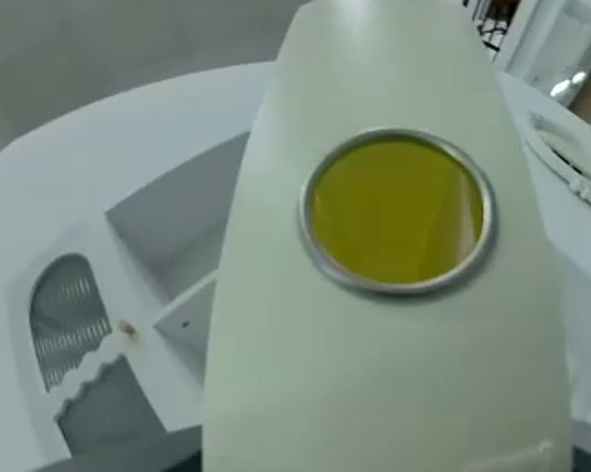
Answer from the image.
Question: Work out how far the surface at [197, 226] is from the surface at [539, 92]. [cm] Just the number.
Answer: 243.2

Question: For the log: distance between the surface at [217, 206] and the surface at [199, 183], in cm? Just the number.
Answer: 9.8

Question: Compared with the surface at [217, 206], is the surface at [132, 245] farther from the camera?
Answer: nope

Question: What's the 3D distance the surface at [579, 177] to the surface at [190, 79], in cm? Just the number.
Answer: 207.7

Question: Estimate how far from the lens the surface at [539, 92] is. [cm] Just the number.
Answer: 146.7

